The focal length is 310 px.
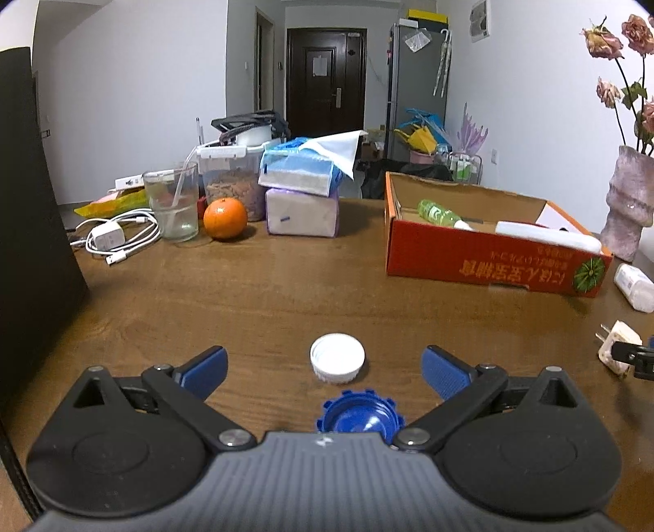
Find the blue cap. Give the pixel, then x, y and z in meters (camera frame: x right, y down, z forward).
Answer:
(360, 418), at (0.022, 0.093, 0.181)

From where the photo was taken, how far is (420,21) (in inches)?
81.73

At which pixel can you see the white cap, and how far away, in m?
(337, 358), 0.218 m

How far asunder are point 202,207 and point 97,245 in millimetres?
186

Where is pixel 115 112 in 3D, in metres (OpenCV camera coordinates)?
(-2.046, -1.561, 2.150)

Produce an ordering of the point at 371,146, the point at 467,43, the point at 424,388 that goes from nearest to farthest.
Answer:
the point at 424,388 < the point at 467,43 < the point at 371,146

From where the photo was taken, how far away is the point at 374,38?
11.116 feet

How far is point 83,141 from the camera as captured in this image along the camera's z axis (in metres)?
2.283

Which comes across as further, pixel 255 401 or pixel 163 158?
pixel 163 158

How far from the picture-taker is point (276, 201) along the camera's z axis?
39.9 cm

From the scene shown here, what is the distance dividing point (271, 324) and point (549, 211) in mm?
513

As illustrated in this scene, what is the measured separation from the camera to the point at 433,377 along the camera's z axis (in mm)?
121

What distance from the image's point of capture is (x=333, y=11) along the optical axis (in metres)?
3.168

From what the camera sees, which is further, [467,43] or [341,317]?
[467,43]

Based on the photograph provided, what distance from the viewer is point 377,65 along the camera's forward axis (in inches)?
142.54

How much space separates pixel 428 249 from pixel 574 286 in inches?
8.65

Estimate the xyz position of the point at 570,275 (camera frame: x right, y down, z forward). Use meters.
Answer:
(0.309, 0.003, 0.296)

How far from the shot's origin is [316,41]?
3.474m

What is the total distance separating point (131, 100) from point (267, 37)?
197.8 centimetres
